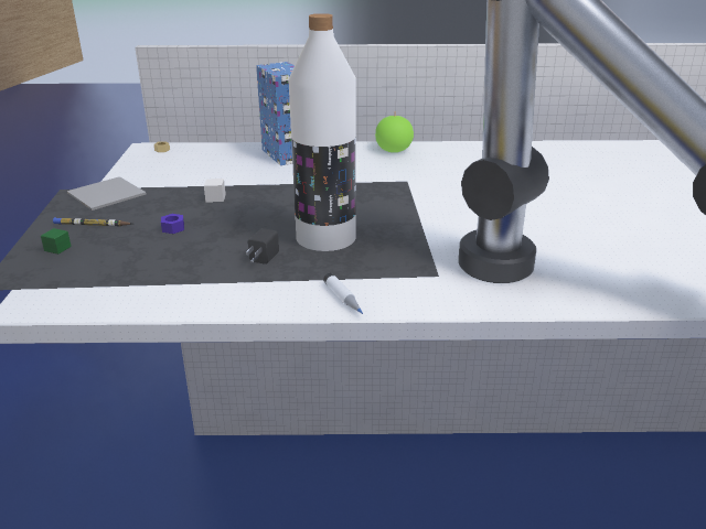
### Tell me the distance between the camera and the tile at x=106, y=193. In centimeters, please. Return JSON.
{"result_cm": 113.6}

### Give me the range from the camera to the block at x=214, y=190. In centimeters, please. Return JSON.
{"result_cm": 110.5}

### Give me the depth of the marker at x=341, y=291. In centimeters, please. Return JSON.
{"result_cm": 84.2}

